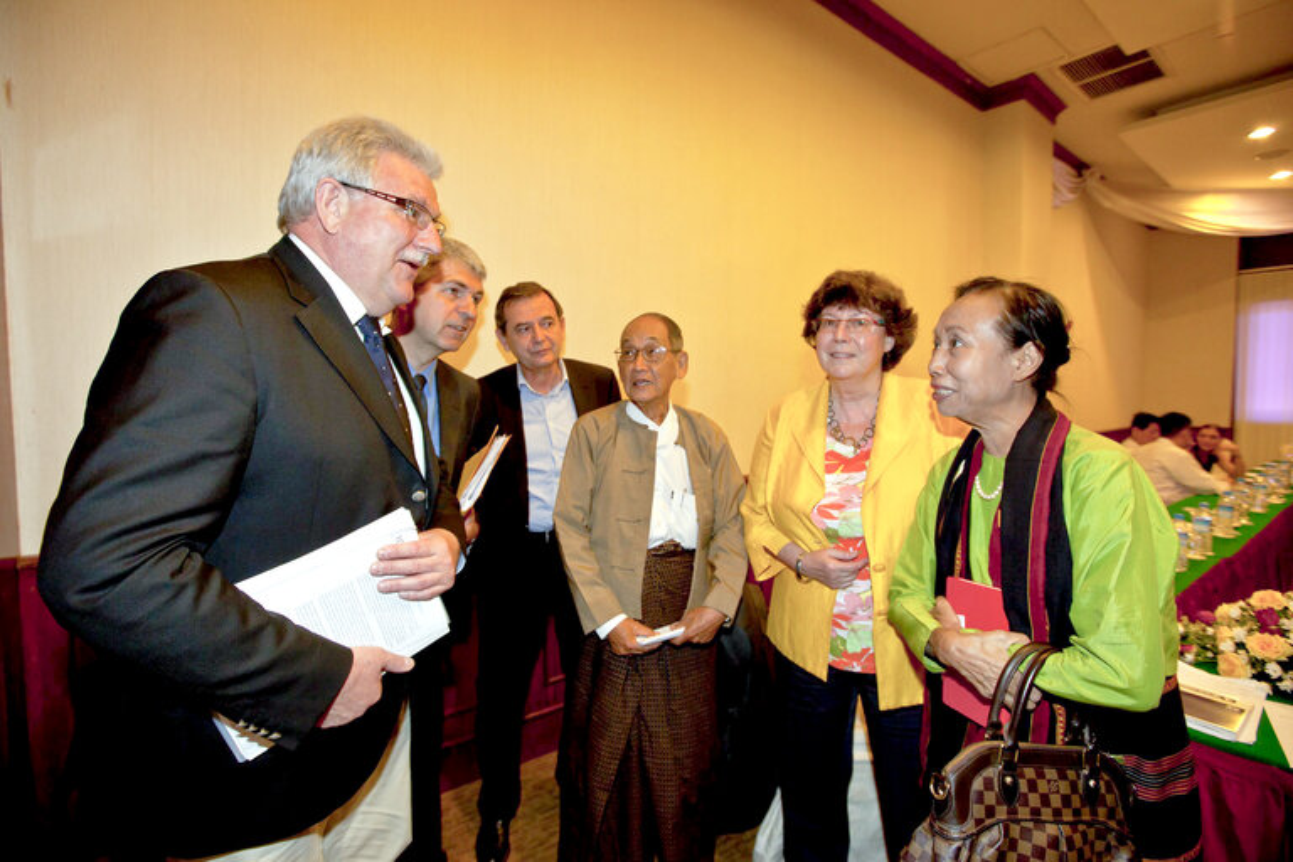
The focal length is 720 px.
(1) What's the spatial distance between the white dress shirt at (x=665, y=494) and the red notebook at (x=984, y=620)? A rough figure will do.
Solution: 60 cm
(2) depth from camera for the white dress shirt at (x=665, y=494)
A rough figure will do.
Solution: 136 cm
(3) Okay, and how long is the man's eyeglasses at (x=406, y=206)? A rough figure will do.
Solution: 15 cm
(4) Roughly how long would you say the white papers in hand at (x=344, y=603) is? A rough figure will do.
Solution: 29 cm
